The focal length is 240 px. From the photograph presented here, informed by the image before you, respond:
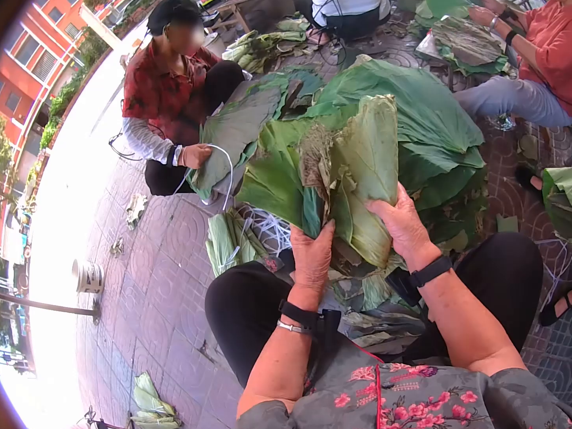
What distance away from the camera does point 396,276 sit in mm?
354

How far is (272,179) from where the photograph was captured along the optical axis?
0.37 metres

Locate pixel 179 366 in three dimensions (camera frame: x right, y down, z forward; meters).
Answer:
(-0.603, 0.779, 1.002)

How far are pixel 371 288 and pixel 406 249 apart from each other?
481mm

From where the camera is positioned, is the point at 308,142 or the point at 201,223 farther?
the point at 201,223

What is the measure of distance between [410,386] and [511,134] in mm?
1152

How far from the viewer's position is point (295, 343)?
1.083 ft

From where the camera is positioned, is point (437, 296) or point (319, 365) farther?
point (319, 365)

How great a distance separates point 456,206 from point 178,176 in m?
0.94

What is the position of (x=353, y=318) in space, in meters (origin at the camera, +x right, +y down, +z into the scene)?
(0.224, 0.362, 0.756)

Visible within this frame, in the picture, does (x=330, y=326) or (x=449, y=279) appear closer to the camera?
(x=449, y=279)

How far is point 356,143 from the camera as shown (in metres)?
0.40

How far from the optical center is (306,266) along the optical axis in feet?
1.19

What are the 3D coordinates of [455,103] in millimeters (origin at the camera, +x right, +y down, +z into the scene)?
(473, -331, 516)

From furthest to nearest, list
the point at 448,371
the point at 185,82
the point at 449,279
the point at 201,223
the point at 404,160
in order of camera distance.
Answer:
the point at 201,223
the point at 185,82
the point at 404,160
the point at 449,279
the point at 448,371

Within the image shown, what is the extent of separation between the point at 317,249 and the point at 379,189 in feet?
0.47

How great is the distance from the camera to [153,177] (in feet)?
2.69

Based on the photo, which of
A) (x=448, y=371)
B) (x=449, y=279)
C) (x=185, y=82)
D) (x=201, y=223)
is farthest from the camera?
(x=201, y=223)

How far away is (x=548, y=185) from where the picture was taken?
31.2 centimetres

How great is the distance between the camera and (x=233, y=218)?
100.3 centimetres

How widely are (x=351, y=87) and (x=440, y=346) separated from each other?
0.59 metres

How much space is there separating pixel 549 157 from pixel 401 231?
1.10 metres

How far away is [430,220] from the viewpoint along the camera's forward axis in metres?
0.62
